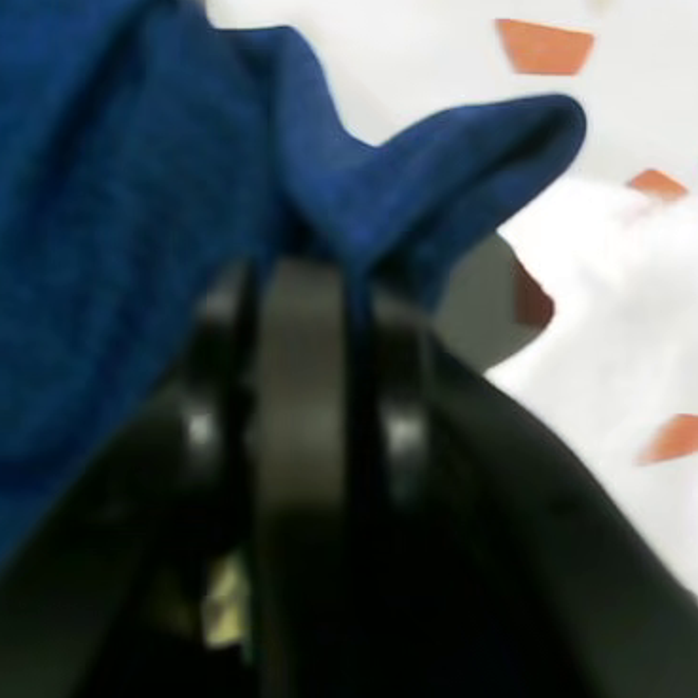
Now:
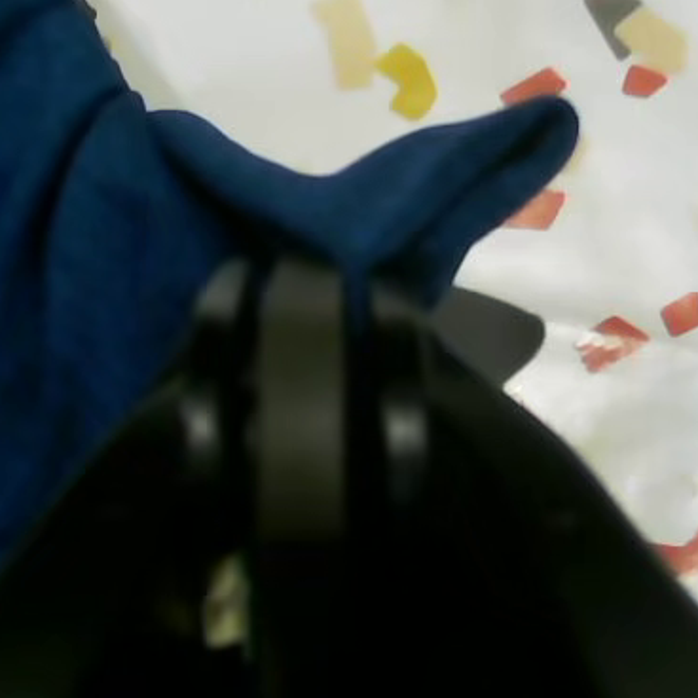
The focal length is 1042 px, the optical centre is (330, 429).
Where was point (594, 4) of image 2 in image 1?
out of view
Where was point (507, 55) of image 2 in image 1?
out of view
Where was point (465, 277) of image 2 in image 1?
hidden
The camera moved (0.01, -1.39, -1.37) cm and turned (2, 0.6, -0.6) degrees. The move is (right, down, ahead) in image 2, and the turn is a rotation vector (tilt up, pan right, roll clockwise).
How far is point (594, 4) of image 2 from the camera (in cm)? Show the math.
Match in image 1: out of view, so can't triangulate
Estimated depth ≈ 16.9 cm
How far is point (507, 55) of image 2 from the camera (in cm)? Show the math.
Match in image 1: out of view, so can't triangulate
Estimated depth ≈ 17.0 cm
